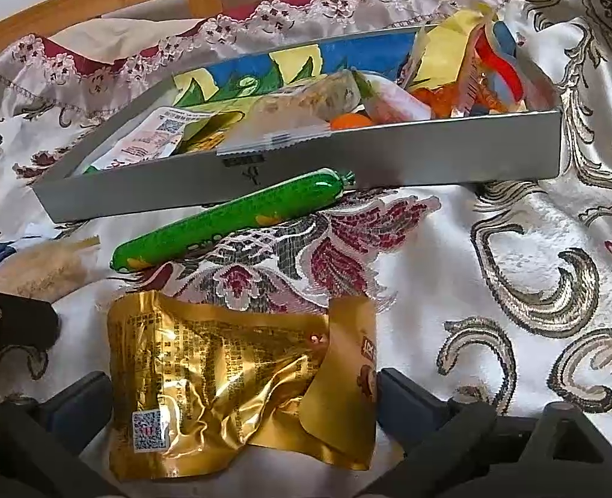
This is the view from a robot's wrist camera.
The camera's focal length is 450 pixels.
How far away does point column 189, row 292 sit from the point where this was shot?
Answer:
Around 17.0 cm.
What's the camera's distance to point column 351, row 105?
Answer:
23.5 cm, roughly.
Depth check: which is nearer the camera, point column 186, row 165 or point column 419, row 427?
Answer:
The nearer one is point column 419, row 427.
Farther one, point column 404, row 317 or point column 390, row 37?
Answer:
Point column 390, row 37 is the more distant one.
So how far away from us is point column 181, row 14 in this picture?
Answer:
It's about 55.4 cm away.
